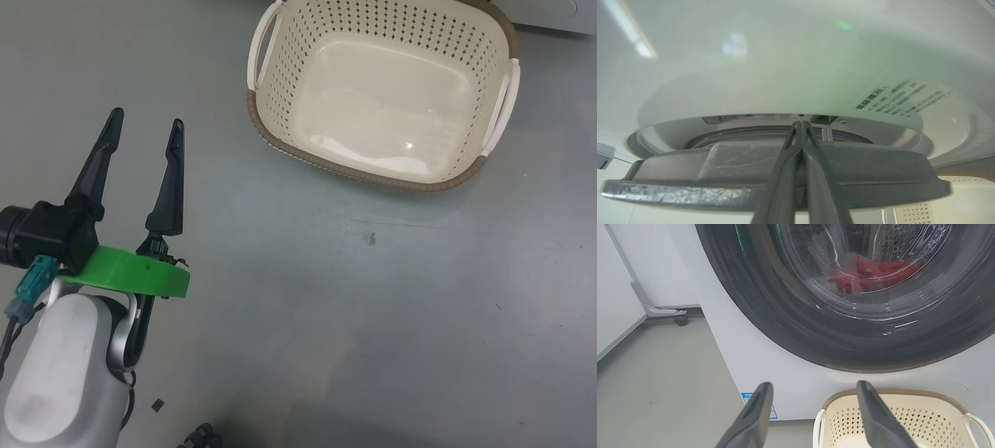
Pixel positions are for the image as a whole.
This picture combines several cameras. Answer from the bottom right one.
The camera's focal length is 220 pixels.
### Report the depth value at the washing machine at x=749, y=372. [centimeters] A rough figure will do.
It's about 42 cm away.

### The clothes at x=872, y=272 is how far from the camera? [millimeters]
Around 376 mm.

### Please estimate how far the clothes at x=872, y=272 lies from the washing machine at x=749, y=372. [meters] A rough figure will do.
It comes to 0.29 m.

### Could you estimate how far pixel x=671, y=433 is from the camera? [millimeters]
The camera is 535 mm from pixel x=671, y=433.

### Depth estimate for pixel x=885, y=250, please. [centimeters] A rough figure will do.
Approximately 35 cm.

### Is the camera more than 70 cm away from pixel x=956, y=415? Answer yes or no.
No

